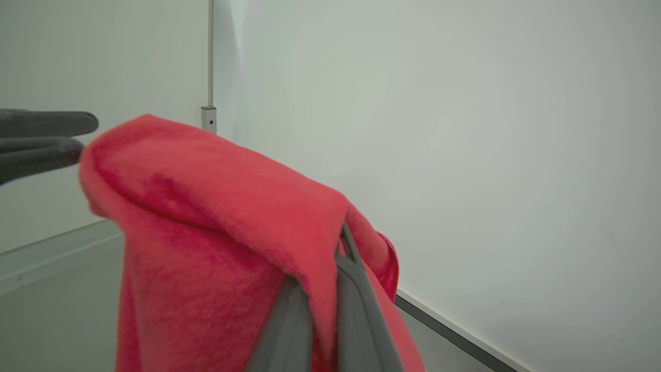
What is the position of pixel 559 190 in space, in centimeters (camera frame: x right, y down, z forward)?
(33.4, -2.2, 34.8)

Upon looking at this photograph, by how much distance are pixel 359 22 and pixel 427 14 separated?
0.398ft

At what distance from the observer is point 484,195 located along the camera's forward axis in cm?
40.9

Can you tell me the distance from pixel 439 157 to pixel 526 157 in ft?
0.404

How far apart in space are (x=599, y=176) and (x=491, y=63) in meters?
0.212

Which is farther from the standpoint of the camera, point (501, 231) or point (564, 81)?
point (501, 231)

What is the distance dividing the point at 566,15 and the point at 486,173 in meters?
0.219

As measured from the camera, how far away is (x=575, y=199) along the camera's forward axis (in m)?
0.341

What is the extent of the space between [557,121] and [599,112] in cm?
4.5

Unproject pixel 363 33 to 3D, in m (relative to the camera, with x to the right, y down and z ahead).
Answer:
(0.063, -0.307, 0.441)

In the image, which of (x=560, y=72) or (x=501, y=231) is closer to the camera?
(x=560, y=72)

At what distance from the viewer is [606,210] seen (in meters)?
0.323

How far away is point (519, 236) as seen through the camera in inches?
15.63

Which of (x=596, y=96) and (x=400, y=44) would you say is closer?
(x=596, y=96)

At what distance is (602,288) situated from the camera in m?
0.348

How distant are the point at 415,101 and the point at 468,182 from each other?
0.162 m

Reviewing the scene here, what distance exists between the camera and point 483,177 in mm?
402

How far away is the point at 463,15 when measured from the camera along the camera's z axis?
351 mm

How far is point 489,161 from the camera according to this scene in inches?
15.33

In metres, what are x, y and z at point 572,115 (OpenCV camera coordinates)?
(0.324, -0.120, 0.315)

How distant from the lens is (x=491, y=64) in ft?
1.148
